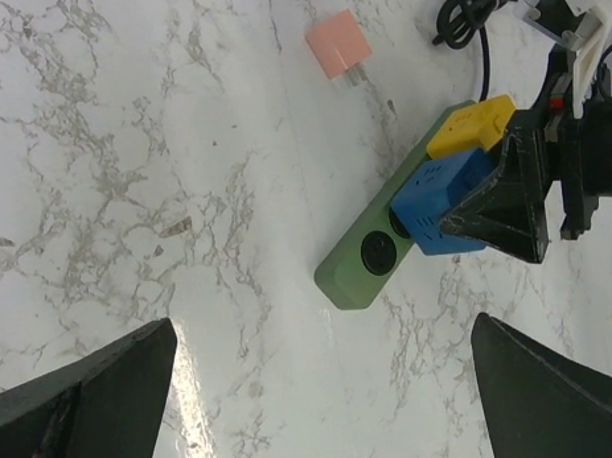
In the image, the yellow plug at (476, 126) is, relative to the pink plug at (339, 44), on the right.
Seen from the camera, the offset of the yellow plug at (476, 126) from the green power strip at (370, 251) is 3 inches to the right, 4 inches up and 0 inches back.
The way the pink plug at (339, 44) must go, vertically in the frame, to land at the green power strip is down.
